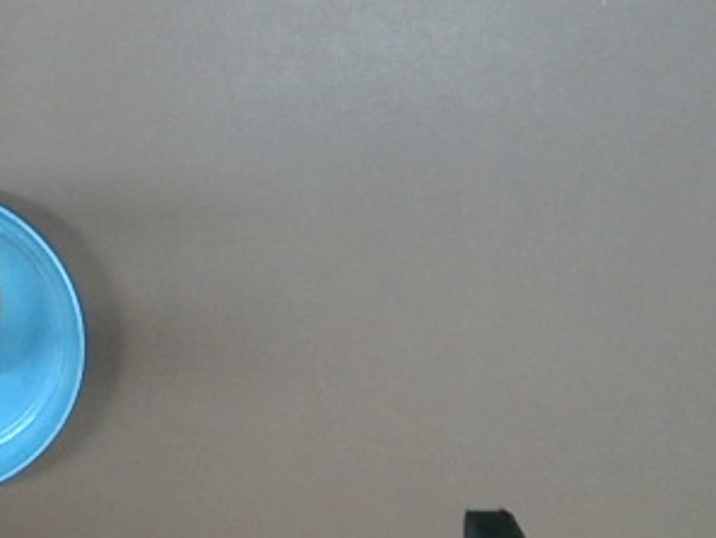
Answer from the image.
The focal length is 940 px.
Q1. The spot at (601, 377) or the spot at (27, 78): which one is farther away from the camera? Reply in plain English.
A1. The spot at (601, 377) is more distant.

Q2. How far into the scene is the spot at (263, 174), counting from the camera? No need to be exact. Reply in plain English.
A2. Estimated at 23 inches.

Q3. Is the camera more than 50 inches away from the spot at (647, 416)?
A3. no

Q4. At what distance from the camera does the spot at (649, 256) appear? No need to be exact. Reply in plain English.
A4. 25 inches from the camera.

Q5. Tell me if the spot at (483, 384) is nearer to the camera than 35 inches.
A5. yes

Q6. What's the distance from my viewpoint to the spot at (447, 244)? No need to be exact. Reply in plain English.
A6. About 24 inches.

